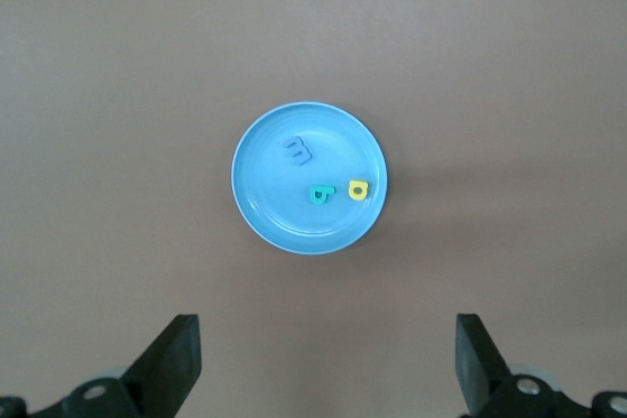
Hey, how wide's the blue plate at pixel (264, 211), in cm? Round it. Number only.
20

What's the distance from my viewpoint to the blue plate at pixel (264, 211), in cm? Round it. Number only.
57

